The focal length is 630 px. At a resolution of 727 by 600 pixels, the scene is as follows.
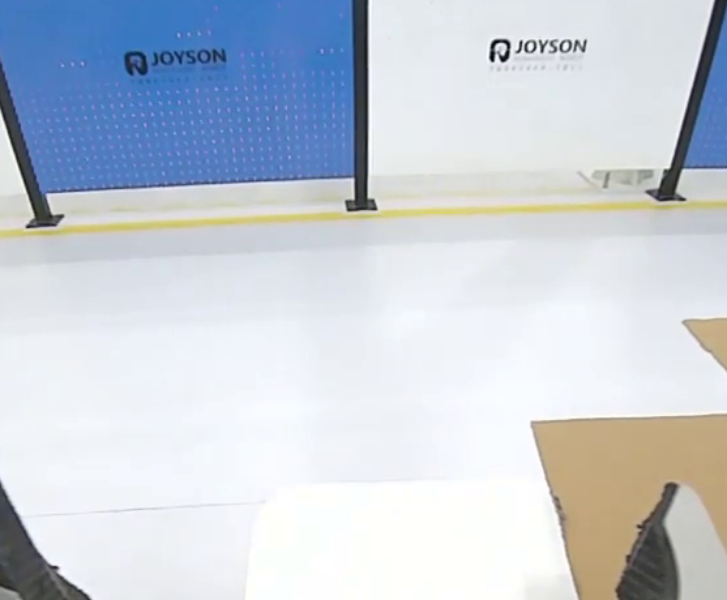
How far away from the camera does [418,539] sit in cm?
44.4

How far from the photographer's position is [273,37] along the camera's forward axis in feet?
8.911

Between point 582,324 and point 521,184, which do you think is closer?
point 582,324

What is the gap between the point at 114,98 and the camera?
2.729 m

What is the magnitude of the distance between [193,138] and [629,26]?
6.041 ft

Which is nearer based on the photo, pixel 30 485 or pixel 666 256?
pixel 30 485

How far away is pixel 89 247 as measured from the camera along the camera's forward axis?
2.574 meters

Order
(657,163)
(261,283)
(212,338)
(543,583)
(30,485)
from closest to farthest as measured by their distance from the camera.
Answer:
(543,583)
(30,485)
(212,338)
(261,283)
(657,163)

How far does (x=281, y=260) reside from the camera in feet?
8.132

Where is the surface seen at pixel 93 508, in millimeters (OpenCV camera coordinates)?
(-605, 450, 1303)

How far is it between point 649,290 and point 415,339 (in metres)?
0.925

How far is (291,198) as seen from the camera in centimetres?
304.8

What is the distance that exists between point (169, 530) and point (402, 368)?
2.709 feet

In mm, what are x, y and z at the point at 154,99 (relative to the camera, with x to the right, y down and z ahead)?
(-854, -806, 2753)

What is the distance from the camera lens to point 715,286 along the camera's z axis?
2.349 meters

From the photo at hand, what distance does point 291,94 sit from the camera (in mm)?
2814

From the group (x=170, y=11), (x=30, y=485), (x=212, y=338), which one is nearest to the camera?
(x=30, y=485)

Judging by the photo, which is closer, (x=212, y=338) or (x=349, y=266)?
(x=212, y=338)

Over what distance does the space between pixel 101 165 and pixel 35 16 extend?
56.8 cm

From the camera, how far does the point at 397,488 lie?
48.9 centimetres

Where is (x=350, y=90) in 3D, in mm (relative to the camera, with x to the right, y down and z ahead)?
(-57, -841, 2828)

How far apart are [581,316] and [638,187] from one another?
1445 mm

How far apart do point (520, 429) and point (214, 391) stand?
0.821 m
